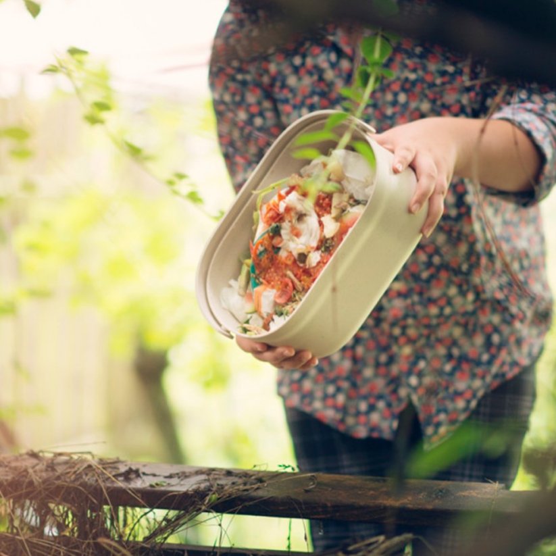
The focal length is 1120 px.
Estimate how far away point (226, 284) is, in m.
1.412
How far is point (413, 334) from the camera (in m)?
1.714
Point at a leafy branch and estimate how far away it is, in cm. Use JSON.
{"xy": [106, 110], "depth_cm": 169.4}
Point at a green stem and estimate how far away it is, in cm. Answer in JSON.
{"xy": [363, 100], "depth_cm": 116.6}
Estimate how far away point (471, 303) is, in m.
1.684
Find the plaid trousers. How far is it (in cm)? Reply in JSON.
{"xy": [390, 457], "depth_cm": 174.1}
